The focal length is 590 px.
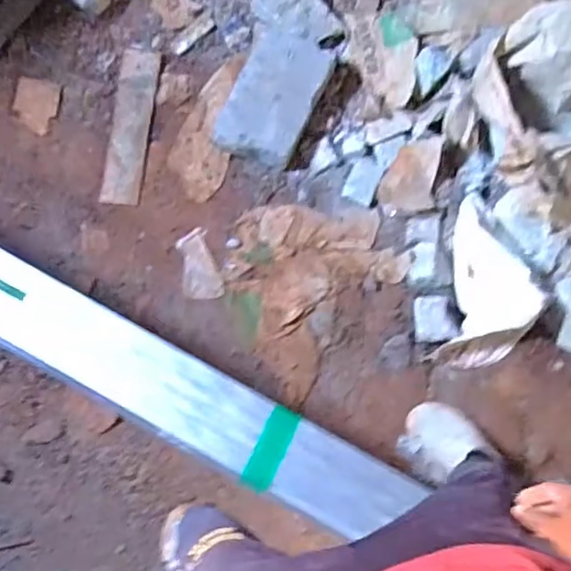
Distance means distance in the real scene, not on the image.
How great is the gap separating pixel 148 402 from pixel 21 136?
748 mm

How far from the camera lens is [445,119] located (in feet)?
4.717

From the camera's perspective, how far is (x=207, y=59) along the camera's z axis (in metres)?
1.529

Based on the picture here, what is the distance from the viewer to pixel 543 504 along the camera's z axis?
649mm

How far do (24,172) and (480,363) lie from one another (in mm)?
1194

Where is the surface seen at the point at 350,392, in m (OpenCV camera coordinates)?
(0.147, 0.254, 1.381)

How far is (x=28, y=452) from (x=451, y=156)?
1211 millimetres

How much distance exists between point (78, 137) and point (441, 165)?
0.878 meters

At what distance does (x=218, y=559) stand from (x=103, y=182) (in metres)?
1.007

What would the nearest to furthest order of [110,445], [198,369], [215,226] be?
[198,369] < [110,445] < [215,226]

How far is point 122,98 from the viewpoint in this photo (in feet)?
4.846

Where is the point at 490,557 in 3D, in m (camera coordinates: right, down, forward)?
(0.184, 0.248, 0.535)

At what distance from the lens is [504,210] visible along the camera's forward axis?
1385 millimetres

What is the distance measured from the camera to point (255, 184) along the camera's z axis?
1.476 meters

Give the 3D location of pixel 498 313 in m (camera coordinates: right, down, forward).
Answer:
(0.469, 0.067, 1.351)

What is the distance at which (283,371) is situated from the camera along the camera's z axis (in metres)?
1.371

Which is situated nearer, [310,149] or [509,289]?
[509,289]

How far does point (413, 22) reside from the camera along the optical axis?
1509 mm

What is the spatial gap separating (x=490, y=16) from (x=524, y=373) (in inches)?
33.41

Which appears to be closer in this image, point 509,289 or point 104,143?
point 509,289

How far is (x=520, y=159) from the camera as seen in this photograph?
51.67 inches

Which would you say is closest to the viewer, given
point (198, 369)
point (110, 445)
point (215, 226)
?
point (198, 369)
